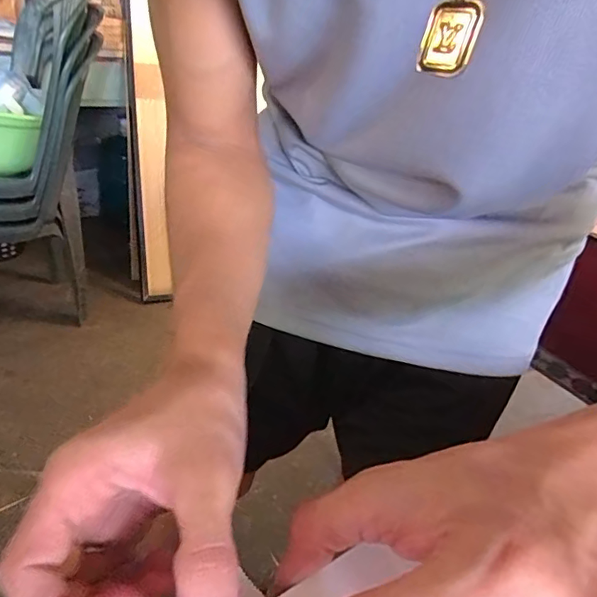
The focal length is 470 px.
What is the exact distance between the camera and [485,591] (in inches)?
4.82

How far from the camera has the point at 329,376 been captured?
0.467 meters

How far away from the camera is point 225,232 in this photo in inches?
11.51

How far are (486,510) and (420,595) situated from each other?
34 mm

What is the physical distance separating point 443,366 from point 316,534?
0.946 ft

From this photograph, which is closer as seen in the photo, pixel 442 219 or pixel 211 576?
pixel 211 576

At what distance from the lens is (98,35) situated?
1.127m

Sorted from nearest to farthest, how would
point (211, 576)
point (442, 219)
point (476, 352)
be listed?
point (211, 576), point (442, 219), point (476, 352)

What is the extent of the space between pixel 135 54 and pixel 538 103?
150.5cm

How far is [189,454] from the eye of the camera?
165 millimetres

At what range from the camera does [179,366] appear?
0.201 meters

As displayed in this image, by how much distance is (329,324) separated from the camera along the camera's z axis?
42.7cm

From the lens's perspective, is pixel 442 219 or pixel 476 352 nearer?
pixel 442 219

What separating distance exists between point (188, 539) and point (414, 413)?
0.341 metres

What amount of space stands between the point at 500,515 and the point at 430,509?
0.075 ft

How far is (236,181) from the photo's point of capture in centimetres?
32.0

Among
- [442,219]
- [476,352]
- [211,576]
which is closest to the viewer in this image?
[211,576]

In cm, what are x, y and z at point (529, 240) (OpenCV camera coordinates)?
(16.6, -4.0, 40.6)

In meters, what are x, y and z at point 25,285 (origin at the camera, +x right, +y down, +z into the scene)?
(-1.117, -0.049, 1.750)

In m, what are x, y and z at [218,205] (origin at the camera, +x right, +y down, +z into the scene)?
(-0.053, -0.056, 0.296)

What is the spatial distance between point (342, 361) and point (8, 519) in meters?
0.870

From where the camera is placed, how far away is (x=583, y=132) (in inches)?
9.67

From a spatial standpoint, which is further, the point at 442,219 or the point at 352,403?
the point at 352,403
